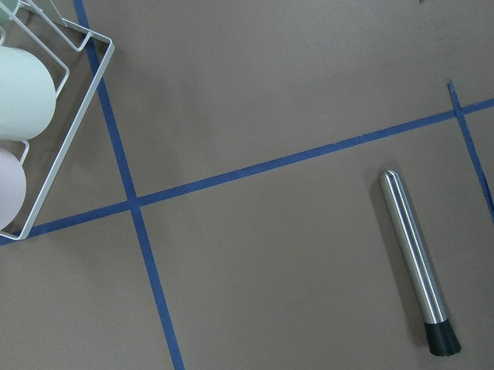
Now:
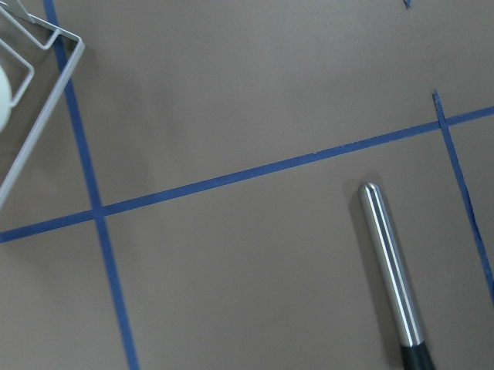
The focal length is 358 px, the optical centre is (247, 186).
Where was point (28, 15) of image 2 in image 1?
[62, 19]
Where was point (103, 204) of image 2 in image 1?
[137, 195]
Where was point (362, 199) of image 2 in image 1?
[382, 185]
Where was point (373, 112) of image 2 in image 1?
[391, 103]
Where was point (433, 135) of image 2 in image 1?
[449, 123]
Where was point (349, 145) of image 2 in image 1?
[368, 134]
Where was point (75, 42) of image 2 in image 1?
[105, 43]
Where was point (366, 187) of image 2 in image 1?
[385, 174]
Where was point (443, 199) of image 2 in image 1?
[461, 184]
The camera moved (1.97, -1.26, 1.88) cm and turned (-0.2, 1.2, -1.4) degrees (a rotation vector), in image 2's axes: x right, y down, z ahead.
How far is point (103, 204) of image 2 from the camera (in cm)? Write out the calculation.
In image 1: (137, 195)
Lens distortion: small
Corrected for the turn = (137, 195) rotated by (0.2, -1.2, 1.4) degrees = (129, 191)
Disparity in x = 129 - 103 = 26 px
Pixels from centre = 129 - 247 = -118 px
Depth = (focal length * move right - pixels from centre * move ahead) / disparity = (358 * 1.97 - (-118) * 1.88) / 26 = (705.26 - (-221.84)) / 26 = 927.1 / 26 = 35.7 cm
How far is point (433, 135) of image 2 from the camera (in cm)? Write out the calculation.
In image 1: (449, 123)
Lens distortion: small
Corrected for the turn = (449, 123) rotated by (0.2, -1.2, 1.4) degrees = (441, 127)
Disparity in x = 441 - 433 = 8 px, too small to triangulate
Depth by eye ≈ 42.9 cm
